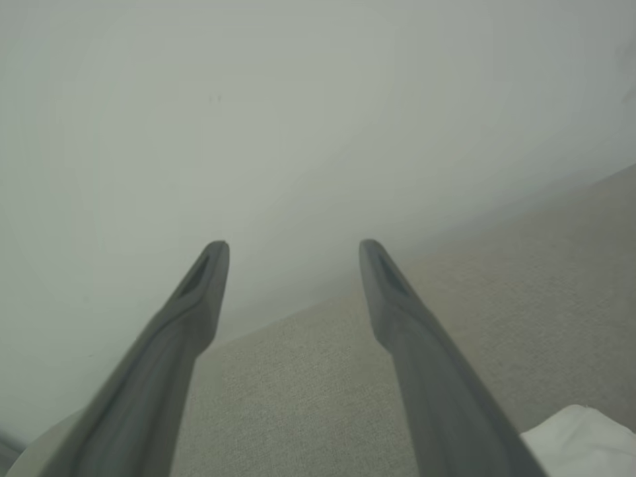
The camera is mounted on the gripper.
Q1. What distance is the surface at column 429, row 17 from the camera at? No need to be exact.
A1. 18 in

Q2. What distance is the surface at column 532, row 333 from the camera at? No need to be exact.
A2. 12 in

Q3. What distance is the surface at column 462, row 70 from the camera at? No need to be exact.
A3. 20 in

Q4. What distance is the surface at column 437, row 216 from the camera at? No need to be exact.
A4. 24 in

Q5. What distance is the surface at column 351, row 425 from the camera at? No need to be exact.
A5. 11 in

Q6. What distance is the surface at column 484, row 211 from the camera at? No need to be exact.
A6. 26 in

